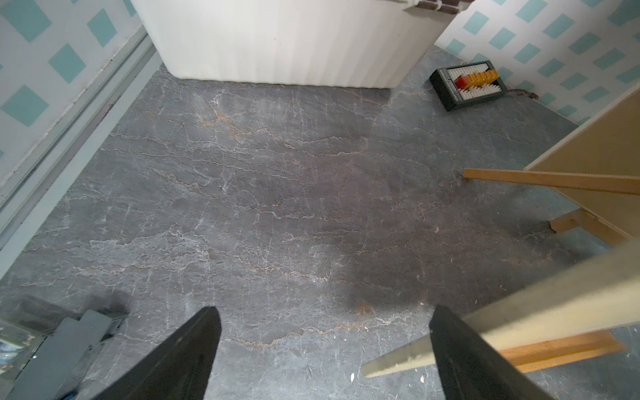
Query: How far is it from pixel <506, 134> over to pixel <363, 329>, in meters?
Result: The distance is about 0.394 meters.
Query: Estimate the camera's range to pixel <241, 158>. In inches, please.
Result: 9.9 inches.
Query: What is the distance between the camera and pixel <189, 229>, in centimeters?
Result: Roughly 21.7 centimeters.
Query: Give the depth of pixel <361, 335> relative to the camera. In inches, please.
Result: 9.0 inches from the camera.
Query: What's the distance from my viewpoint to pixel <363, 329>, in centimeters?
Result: The depth is 23.2 centimeters.
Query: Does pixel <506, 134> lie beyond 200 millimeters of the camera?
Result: yes
